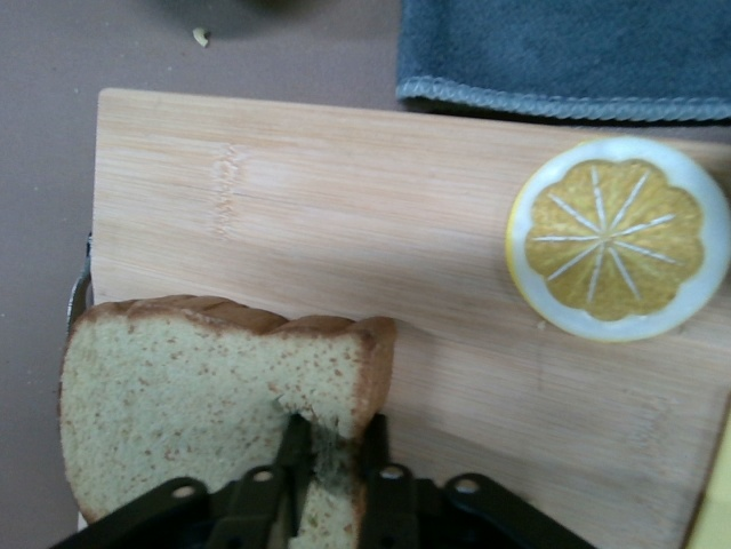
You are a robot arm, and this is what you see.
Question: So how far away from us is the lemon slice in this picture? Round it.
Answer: 5 in

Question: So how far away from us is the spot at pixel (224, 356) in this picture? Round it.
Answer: 6 in

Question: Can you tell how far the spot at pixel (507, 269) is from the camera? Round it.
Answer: 6 in

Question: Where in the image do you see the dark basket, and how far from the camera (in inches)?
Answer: not visible

